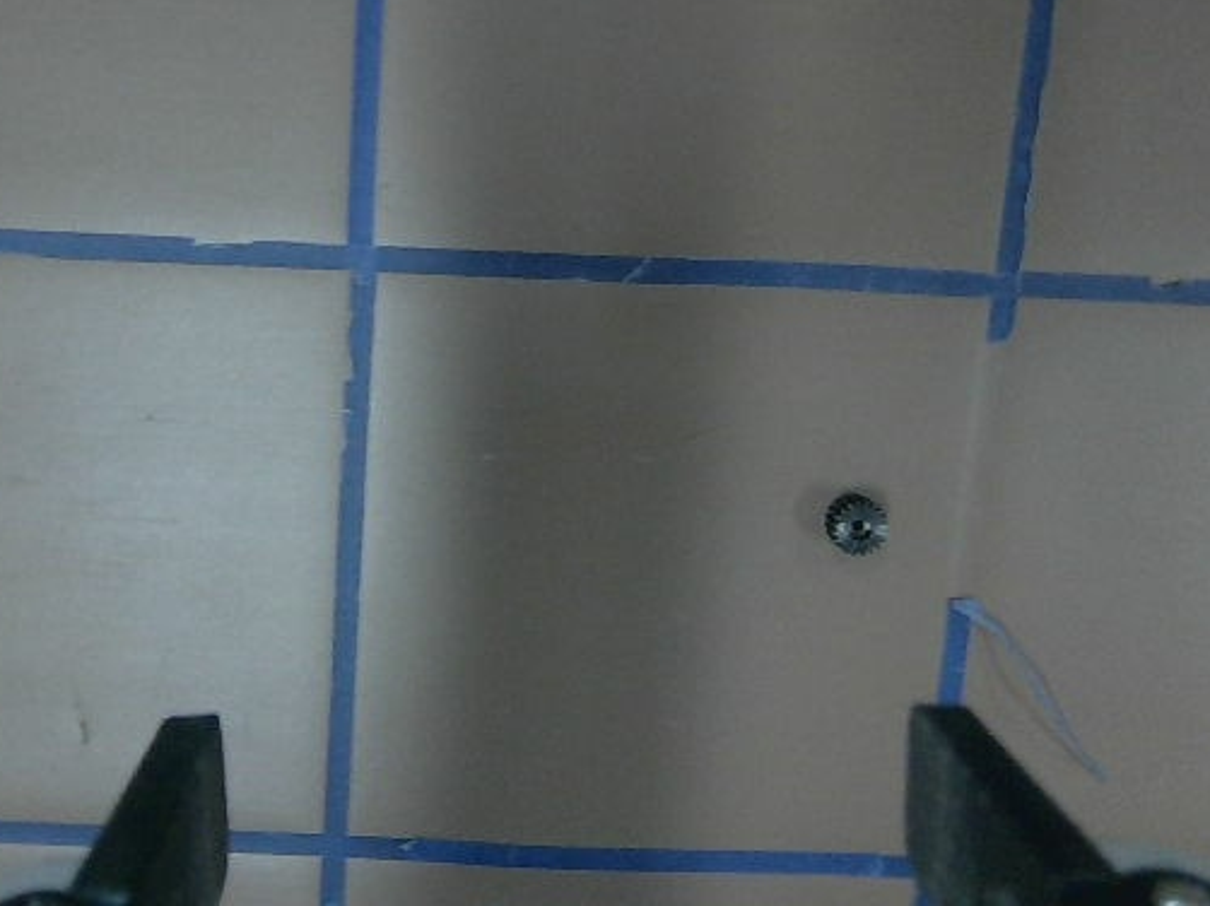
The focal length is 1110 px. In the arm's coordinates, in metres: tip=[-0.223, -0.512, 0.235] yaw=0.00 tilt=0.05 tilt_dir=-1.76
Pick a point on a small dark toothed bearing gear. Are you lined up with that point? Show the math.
Small dark toothed bearing gear: at (854, 519)
Going straight down, the gripper lands at: (512, 394)
Offset right in the image ≈ 0.121 m
Offset up in the image ≈ -0.047 m
Image right, in the arm's axes = (cos(yaw), sin(yaw)) = (cos(0.00), sin(0.00)) = (1.000, 0.000)
Image up, in the arm's axes = (-sin(yaw), cos(yaw)) = (0.000, 1.000)
Move = offset right · image right + offset up · image up = 0.121 · (1.000, 0.000) + (-0.047) · (0.000, 1.000) = (0.121, -0.047) m
Target = tip + move = (-0.223, -0.512) + (0.121, -0.047) = (-0.102, -0.559) m
Distance to move = √(0.121² + (-0.047)²) = 0.130 m
Lined up (within 0.02 m)? 0.130 ≥ 0.02, so no
